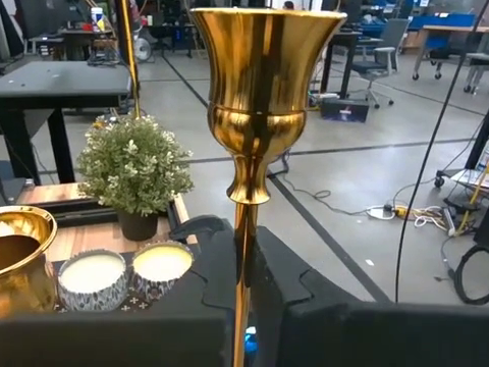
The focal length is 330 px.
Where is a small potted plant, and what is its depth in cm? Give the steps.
Position in the image: (133, 162)
Edge pixels: (77, 168), (186, 162)
Size in pixels = √((186 - 77)² + (168 - 162)²) = 109 px
Actual size ≈ 18.2 cm
Distance = focal length × actual size / size in pixels = 330 × 18.2 / 109 = 55.1 cm
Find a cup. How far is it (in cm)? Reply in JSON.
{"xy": [269, 61], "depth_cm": 8.0}
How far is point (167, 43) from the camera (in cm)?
715.2
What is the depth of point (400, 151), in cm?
319.9
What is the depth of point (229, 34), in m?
0.079
